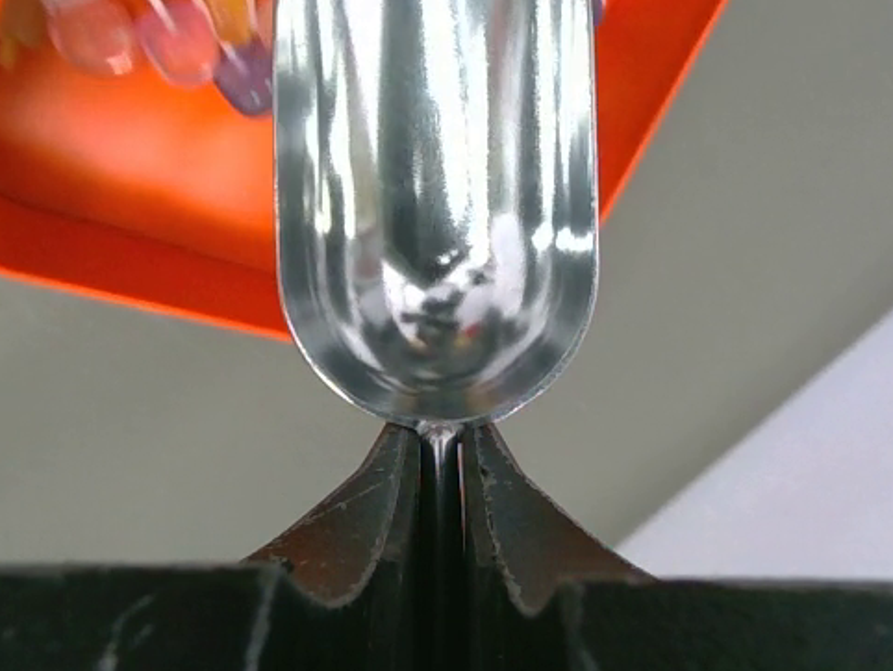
Relative to my fingertips, how far to the side is the shiny metal scoop, in mm? Answer: Left: 1 millimetre.
How much farther forward along the approach axis is the shiny metal scoop than the fingertips, in mm? Answer: 27 millimetres.
gripper has to go left to reach the orange tray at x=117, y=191? True or false? Answer: True.
how far is the orange tray in front of gripper along the direction its pointing
Measure in mm. Answer: 102 millimetres.
